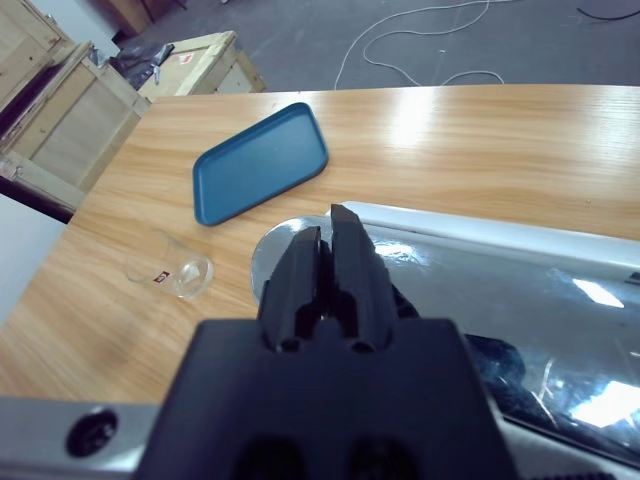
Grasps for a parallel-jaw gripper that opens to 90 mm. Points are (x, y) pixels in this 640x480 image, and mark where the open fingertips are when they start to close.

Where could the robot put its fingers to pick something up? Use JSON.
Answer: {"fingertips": [[147, 292], [186, 237]]}

